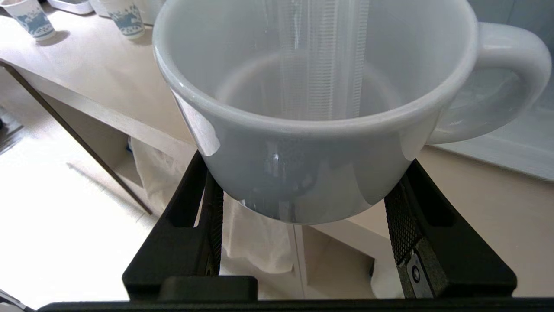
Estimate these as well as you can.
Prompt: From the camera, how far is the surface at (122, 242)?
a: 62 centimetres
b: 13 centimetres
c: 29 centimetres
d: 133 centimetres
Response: d

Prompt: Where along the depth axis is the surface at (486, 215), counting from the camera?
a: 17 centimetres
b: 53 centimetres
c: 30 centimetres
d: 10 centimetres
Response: c

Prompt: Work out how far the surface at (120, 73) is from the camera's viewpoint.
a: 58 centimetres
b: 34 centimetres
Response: a

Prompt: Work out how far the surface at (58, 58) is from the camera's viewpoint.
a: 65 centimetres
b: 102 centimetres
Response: a

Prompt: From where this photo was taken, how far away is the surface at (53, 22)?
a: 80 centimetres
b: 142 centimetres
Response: a

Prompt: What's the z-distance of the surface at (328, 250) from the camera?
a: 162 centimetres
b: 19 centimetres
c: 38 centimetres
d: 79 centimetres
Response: d

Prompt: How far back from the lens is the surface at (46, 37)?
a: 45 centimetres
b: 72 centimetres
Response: b

